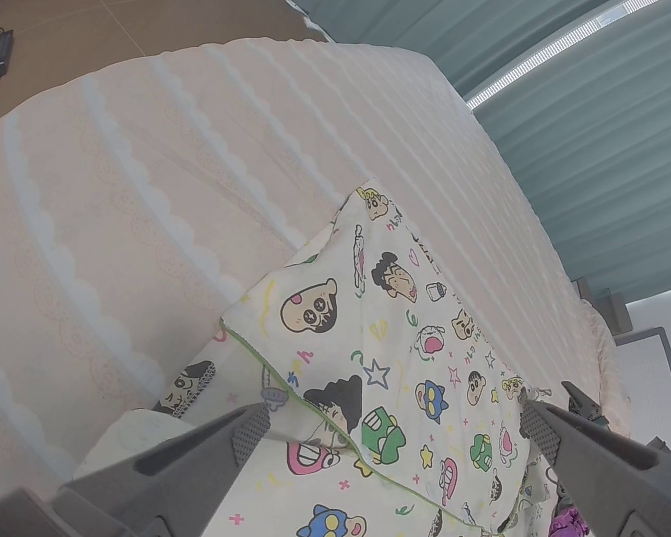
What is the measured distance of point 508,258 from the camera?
552 millimetres

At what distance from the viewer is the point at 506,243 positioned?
0.581 metres

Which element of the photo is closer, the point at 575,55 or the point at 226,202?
the point at 226,202

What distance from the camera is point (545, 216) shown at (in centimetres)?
128.7

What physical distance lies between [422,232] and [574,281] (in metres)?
1.877

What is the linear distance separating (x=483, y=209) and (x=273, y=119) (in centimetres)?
49.8

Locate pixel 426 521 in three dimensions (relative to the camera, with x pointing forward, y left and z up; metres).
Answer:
(0.182, -0.071, -0.236)

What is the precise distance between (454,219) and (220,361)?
422 millimetres

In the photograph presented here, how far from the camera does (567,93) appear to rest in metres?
0.840

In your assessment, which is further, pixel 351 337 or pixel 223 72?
pixel 223 72

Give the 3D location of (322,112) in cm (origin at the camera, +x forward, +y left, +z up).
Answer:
(34.0, 2.4, 20.9)

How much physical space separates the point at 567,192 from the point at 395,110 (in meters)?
1.342

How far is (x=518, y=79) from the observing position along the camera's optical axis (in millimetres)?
940

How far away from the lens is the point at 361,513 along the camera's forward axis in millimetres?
166

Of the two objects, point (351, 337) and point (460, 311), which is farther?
point (460, 311)

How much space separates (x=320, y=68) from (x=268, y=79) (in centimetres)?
13.1

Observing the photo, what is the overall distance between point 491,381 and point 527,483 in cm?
20.2

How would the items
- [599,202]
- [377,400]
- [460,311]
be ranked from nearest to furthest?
[377,400], [460,311], [599,202]

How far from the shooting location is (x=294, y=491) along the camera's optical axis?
5.96 inches

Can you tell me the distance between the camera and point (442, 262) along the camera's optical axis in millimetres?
366

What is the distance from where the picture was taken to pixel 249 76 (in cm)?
28.5

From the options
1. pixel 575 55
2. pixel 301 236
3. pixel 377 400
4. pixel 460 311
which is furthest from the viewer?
pixel 575 55

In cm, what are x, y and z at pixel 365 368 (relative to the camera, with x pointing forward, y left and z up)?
(21.7, -2.3, -8.3)
